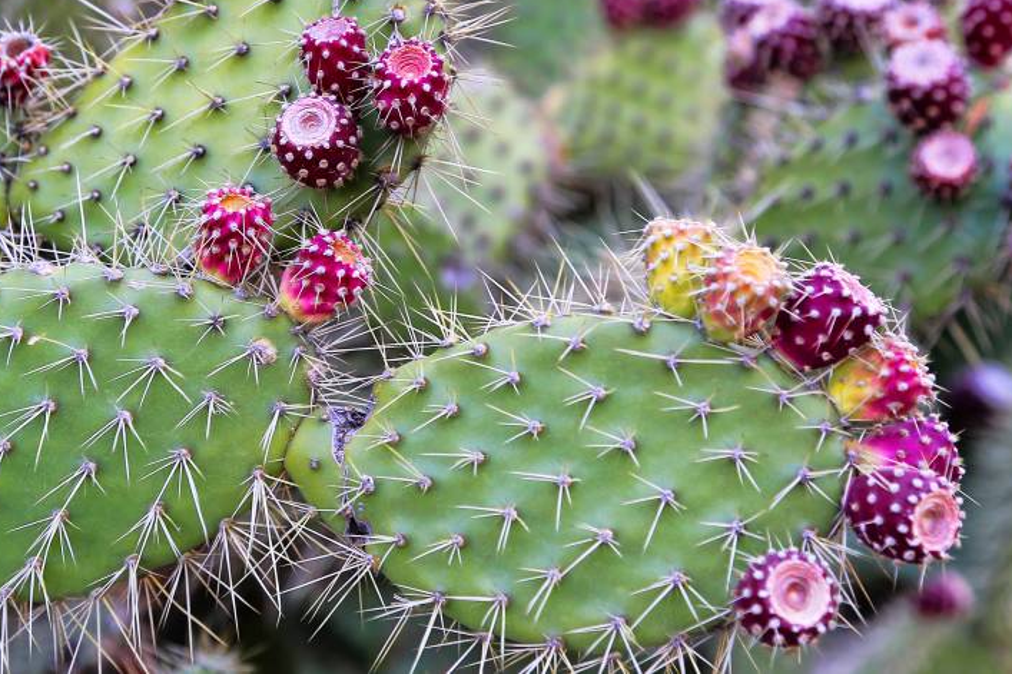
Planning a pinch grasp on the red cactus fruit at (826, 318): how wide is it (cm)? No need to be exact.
Looks like 3cm.
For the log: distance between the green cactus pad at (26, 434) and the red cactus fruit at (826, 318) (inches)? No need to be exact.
I'd say 12in.
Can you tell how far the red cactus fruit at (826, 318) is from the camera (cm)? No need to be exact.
Depth: 69cm.
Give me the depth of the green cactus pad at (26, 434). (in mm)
707mm or so.
